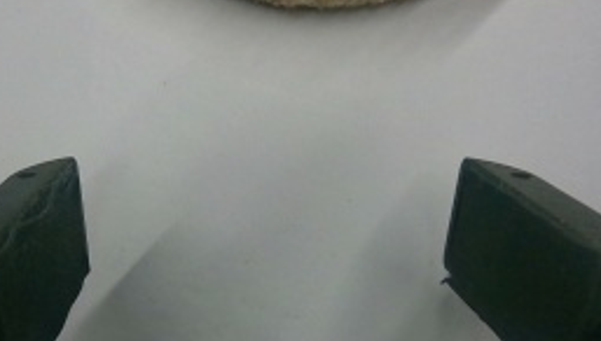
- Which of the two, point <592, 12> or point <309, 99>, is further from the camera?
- Point <592, 12> is deeper.
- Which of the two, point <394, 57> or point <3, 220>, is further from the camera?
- Point <394, 57> is deeper.
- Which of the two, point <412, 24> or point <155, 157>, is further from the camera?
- Point <412, 24> is deeper.
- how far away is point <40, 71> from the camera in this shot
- Around 13.2 centimetres.
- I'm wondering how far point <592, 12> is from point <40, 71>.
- 15.3 centimetres
